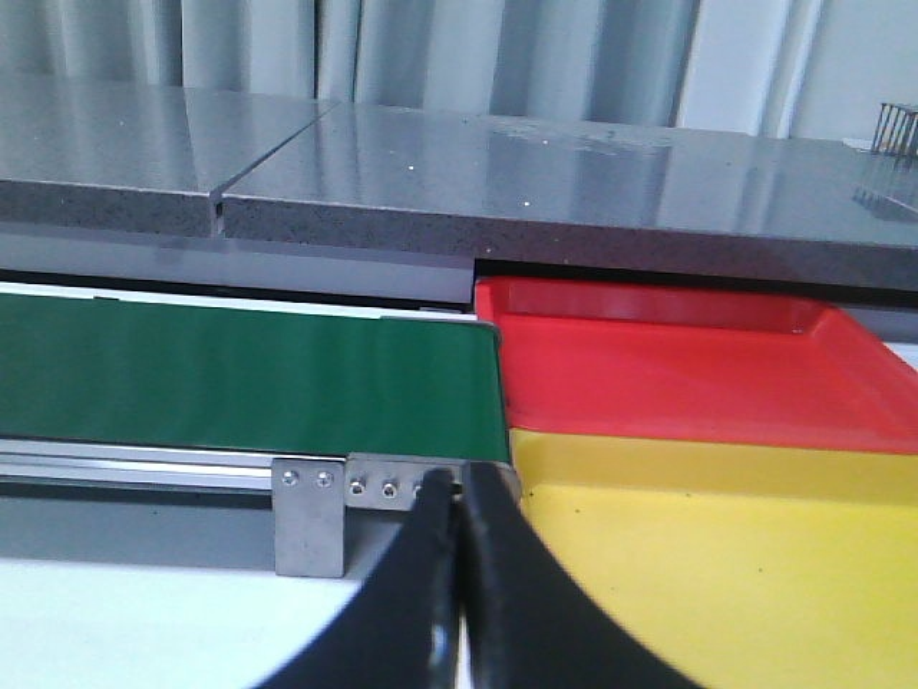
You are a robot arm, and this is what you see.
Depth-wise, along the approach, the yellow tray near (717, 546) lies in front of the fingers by 22 centimeters.
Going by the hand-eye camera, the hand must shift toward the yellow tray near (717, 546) down.
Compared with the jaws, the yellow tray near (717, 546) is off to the right.
